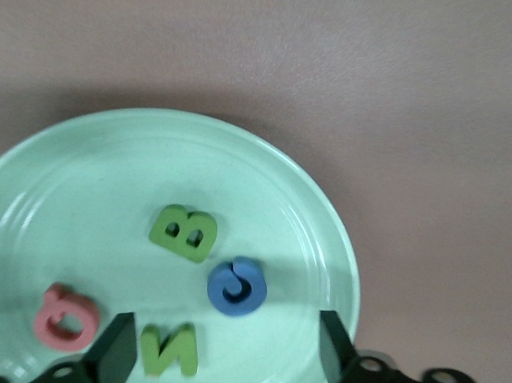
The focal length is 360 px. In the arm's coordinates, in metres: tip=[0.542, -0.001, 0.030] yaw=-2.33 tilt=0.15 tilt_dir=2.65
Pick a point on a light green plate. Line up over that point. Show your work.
Light green plate: pixel (65, 209)
Spot straight below the gripper: (227, 295)
Error right in the image ≈ -0.079 m
Error up in the image ≈ 0.047 m
Image right, in the arm's axes = (cos(yaw), sin(yaw)) = (cos(-2.33), sin(-2.33)) = (-0.688, -0.725)
Image up, in the arm's axes = (-sin(yaw), cos(yaw)) = (0.725, -0.688)
Move = error right × image right + error up × image up = -0.079 × (-0.688, -0.725) + 0.047 × (0.725, -0.688) = (0.088, 0.025) m
New position = tip + move = (0.542, -0.001) + (0.088, 0.025) = (0.630, 0.024) m
Distance to move = √(0.088² + 0.025²) = 0.091 m
Lined up before moving (within 0.02 m)? 0.091 ≥ 0.02, so no
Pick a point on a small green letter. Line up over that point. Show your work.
Small green letter: pixel (186, 233)
Spot straight below the gripper: (227, 295)
Error right in the image ≈ -0.019 m
Error up in the image ≈ 0.034 m
Image right, in the arm's axes = (cos(yaw), sin(yaw)) = (cos(-2.33), sin(-2.33)) = (-0.688, -0.725)
Image up, in the arm's axes = (-sin(yaw), cos(yaw)) = (0.725, -0.688)
Move = error right × image right + error up × image up = -0.019 × (-0.688, -0.725) + 0.034 × (0.725, -0.688) = (0.038, -0.010) m
New position = tip + move = (0.542, -0.001) + (0.038, -0.010) = (0.580, -0.011) m
Distance to move = √(0.038² + (-0.010)²) = 0.039 m
Lined up before moving (within 0.02 m)? 0.039 ≥ 0.02, so no
